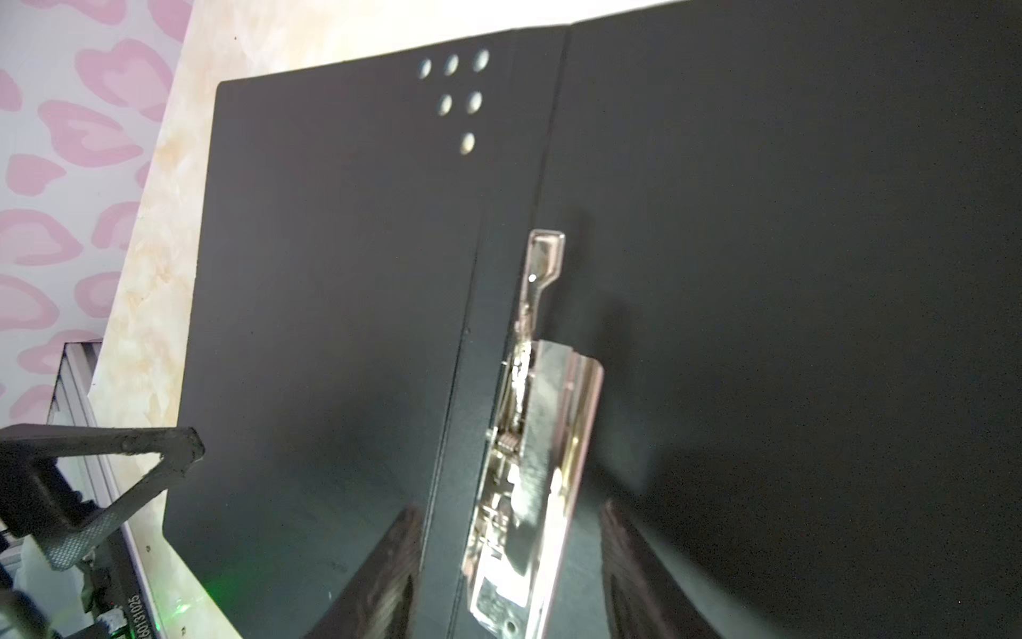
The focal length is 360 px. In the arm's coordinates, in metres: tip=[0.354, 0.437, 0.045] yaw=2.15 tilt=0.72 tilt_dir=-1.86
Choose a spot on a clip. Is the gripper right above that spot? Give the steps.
Clip: pixel (547, 414)
Spot straight below the gripper: (542, 490)
Error right in the picture ≈ 0.002 m
Error up in the picture ≈ 0.024 m
Picture right, in the arm's axes = (cos(yaw), sin(yaw)) = (cos(2.15), sin(2.15)) = (-0.547, 0.837)
Picture up, in the arm's axes = (-sin(yaw), cos(yaw)) = (-0.837, -0.547)
Move = error right × picture right + error up × picture up = 0.002 × (-0.547, 0.837) + 0.024 × (-0.837, -0.547) = (-0.021, -0.011) m
New position = tip + move = (0.354, 0.437) + (-0.021, -0.011) = (0.333, 0.426) m
Distance to move = √((-0.021)² + (-0.011)²) = 0.024 m
Lined up (within 0.02 m)? 0.024 ≥ 0.02, so no
